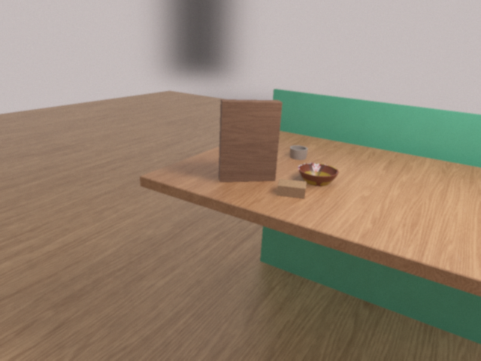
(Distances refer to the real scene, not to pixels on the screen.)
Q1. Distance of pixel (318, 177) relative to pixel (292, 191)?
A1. About 9.4 cm

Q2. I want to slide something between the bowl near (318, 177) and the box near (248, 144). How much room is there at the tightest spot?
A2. About 5.9 cm

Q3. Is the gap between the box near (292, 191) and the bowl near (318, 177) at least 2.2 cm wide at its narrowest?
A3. Yes

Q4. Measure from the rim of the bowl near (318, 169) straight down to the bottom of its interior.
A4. About 3.1 cm

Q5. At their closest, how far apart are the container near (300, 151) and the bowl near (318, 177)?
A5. About 12.9 cm

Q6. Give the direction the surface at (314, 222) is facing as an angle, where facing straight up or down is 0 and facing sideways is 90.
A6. About 0°

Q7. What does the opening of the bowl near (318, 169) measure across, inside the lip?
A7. About 9.9 cm

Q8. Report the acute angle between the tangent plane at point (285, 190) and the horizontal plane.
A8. About 89°

